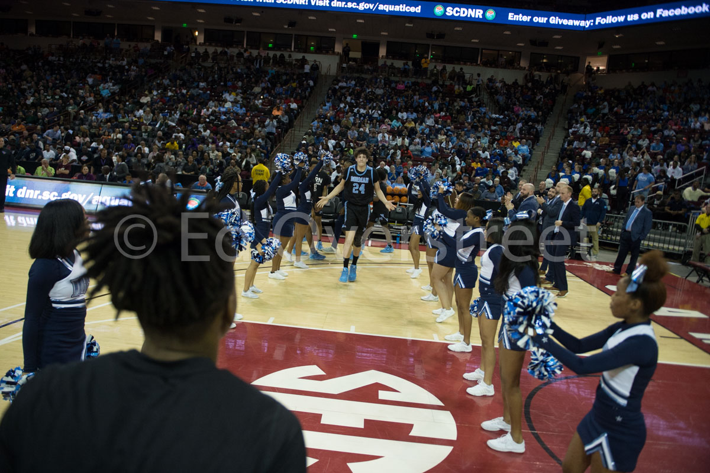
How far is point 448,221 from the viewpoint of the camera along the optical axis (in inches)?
250

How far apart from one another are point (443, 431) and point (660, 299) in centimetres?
201

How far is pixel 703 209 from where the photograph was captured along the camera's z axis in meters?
11.6

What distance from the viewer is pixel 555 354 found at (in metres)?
2.50

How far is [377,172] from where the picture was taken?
8.68m

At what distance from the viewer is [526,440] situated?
3971mm

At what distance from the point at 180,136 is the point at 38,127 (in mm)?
6226

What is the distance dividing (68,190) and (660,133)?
63.0ft

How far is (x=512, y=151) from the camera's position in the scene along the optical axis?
19.2 metres

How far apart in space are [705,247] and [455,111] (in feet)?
43.0

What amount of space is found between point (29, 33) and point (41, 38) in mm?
1335

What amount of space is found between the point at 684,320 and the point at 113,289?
8.55 m

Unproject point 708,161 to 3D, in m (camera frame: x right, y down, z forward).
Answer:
(11.03, -2.35, 16.36)

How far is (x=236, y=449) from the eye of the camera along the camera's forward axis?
38.9 inches

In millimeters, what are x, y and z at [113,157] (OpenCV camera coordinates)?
(-7197, -2361, 15609)

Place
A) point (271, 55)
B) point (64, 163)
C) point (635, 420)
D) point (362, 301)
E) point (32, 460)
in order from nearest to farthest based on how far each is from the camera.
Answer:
point (32, 460)
point (635, 420)
point (362, 301)
point (64, 163)
point (271, 55)

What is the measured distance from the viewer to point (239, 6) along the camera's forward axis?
24.8 m

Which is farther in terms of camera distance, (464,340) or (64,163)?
(64,163)

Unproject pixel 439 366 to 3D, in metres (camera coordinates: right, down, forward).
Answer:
(0.85, 1.30, 5.28)

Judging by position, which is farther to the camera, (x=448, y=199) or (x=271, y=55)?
(x=271, y=55)

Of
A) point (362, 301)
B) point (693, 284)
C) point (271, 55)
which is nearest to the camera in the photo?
point (362, 301)

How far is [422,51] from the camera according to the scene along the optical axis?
93.1 feet

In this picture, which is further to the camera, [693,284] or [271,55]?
[271,55]
